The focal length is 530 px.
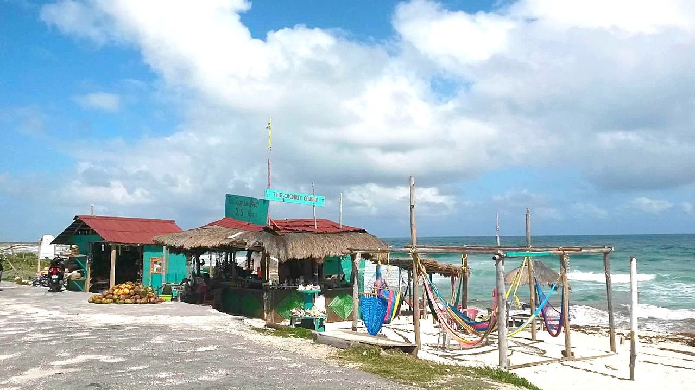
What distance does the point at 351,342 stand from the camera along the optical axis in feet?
26.4

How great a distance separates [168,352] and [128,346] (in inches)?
29.4

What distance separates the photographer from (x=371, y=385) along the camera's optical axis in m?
5.86

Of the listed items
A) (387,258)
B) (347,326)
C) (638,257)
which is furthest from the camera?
(638,257)

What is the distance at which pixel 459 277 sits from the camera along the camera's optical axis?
1285 cm

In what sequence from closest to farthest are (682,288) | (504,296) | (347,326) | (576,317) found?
(504,296)
(347,326)
(576,317)
(682,288)

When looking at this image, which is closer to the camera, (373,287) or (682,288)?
(373,287)

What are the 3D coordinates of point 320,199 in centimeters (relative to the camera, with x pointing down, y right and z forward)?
(10, -64, 1254)

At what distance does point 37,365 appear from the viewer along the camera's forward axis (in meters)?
6.38

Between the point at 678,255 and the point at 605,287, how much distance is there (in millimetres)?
26504

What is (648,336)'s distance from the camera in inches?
507

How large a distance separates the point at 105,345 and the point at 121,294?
587 centimetres

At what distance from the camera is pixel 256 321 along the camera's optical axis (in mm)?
11195

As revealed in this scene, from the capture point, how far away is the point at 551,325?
9531 mm

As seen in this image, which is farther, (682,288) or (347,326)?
(682,288)

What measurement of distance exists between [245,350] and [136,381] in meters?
2.08

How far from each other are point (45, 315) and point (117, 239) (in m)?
4.61

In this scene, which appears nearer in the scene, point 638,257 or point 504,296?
point 504,296

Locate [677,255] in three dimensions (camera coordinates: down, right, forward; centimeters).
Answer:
(531, 2910, 4709)

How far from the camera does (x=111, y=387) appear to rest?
5414mm

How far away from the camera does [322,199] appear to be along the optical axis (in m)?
12.6

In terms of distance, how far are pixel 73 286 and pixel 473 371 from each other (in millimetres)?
14044

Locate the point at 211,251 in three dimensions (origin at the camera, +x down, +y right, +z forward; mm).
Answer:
(1508, -3597, 14141)
